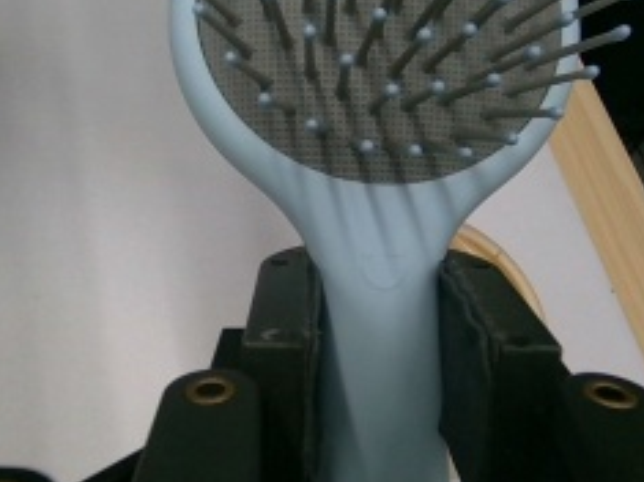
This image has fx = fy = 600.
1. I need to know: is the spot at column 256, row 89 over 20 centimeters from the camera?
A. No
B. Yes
A. No
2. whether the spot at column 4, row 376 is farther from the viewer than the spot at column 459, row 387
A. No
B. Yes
B. Yes
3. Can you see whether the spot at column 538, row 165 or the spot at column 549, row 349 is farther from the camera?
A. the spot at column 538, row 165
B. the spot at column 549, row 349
A. the spot at column 538, row 165
